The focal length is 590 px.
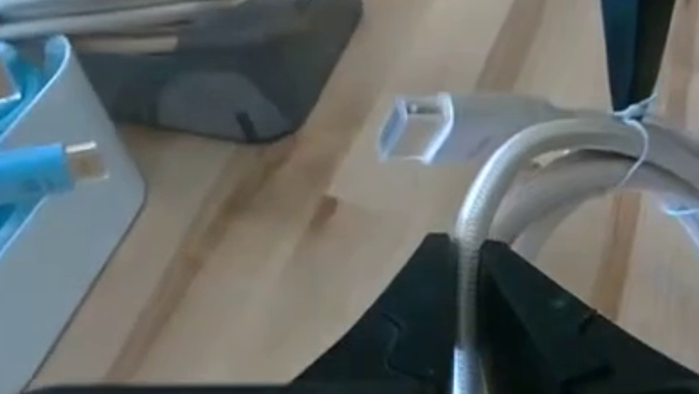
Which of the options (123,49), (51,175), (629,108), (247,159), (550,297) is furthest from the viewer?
(247,159)

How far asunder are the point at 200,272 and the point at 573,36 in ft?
0.71

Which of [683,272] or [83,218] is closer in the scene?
[683,272]

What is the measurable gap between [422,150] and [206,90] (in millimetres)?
180

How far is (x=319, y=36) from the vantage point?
0.29 metres

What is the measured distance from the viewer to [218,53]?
0.841ft

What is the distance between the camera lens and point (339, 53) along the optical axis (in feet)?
1.04

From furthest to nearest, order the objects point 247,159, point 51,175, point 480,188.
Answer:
point 247,159, point 51,175, point 480,188

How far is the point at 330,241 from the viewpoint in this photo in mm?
252

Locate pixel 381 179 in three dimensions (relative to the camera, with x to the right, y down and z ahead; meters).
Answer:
(0.015, -0.008, 0.266)

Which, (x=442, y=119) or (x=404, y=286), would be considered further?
(x=442, y=119)

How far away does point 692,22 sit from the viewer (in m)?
0.28

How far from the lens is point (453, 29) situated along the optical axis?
0.32m

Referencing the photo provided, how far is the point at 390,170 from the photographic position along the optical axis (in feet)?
0.88

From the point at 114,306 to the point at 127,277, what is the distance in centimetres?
1.3

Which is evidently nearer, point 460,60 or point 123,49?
point 123,49

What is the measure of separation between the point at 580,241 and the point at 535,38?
4.92 inches

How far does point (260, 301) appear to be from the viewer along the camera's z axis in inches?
9.56

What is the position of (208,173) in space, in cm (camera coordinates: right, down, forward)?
(-6.7, -1.2, 29.0)

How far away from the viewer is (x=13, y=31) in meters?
0.24

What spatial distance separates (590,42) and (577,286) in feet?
0.46

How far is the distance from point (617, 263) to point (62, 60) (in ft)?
0.74

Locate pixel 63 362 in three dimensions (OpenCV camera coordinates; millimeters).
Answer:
(-112, 65, 247)
